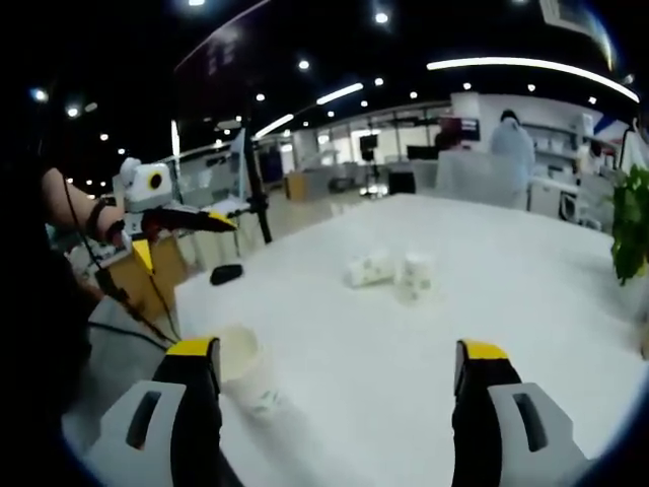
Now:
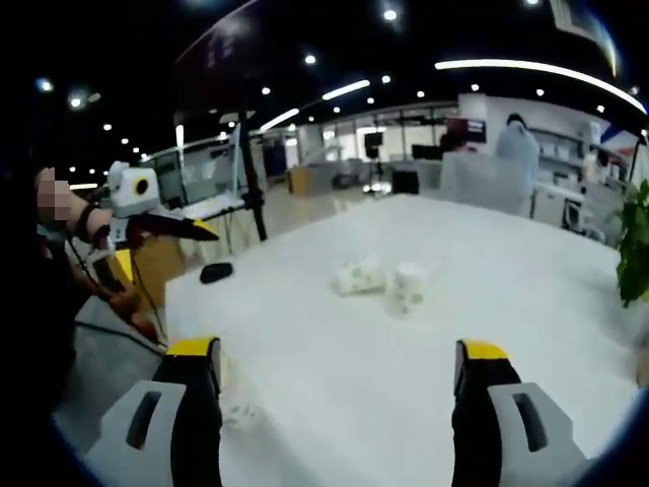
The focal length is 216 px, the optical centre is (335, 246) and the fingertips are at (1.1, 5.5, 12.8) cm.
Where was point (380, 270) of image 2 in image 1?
[389, 262]
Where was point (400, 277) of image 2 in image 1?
[408, 265]
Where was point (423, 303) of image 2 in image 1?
[431, 289]
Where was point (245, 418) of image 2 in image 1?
[274, 407]
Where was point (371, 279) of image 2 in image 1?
[381, 271]
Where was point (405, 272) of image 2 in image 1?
[414, 259]
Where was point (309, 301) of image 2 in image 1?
[323, 295]
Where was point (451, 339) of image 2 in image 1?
[454, 334]
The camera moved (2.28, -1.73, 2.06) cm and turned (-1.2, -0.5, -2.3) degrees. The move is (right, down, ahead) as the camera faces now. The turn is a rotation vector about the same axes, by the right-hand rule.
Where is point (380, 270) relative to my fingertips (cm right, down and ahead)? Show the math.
Same point in image 1: (389, 262)
Lens distortion: small
Corrected for the turn = (389, 262) rotated by (1.2, 0.5, 2.3) degrees = (390, 260)
Shift in x = 390 - 380 = 10 px
Pixels from centre = 390 - 335 = 55 px
Depth = (focal length · move right - pixels from centre · move ahead) / shift = (216 · 2.28 - 55 · 2.06) / 10 = (492.48 - 113.3) / 10 = 379.18 / 10 = 37.9 cm
Right of the camera ≈ 8.1 cm
Down from the camera ≈ 4.2 cm
Offset = (right, down, depth) - fingertips = (8.1, 4.2, 37.9) - (1.1, 5.5, 12.8) = (7.0, -1.3, 25.1) cm
Between the fingers? no
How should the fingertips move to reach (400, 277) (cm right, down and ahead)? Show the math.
Same point in image 1: (408, 265)
Lens distortion: small
Corrected for the turn = (408, 265) rotated by (1.2, 0.5, 2.3) degrees = (409, 263)
Shift in y = 263 - 277 = -14 px
Pixels from centre = 263 - 246 = 17 px
Depth = (focal length · move down - pixels from centre · move ahead) / shift = (216 · (-1.73) - 17 · 2.06) / (-14) = (-373.68 - 35.02) / (-14) = -408.7 / (-14) = 29.2 cm
Right of the camera ≈ 9.0 cm
Down from the camera ≈ 4.3 cm
Offset = (right, down, depth) - fingertips = (9.0, 4.3, 29.2) - (1.1, 5.5, 12.8) = (7.9, -1.2, 16.4) cm
Between the fingers? no
